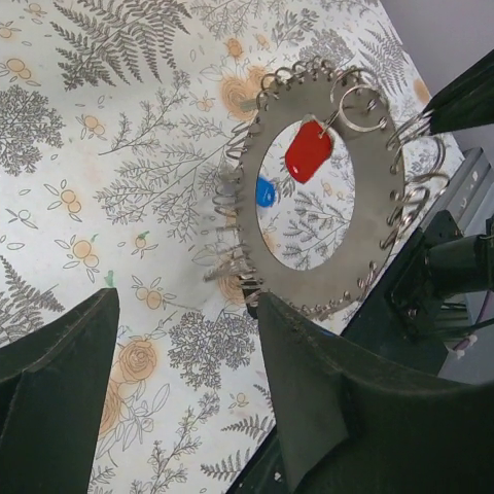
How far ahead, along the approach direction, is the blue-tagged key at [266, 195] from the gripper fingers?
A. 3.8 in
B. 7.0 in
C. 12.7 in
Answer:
B
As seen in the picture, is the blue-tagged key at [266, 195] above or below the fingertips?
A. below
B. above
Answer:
B
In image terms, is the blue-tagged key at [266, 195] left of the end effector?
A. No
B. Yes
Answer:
A
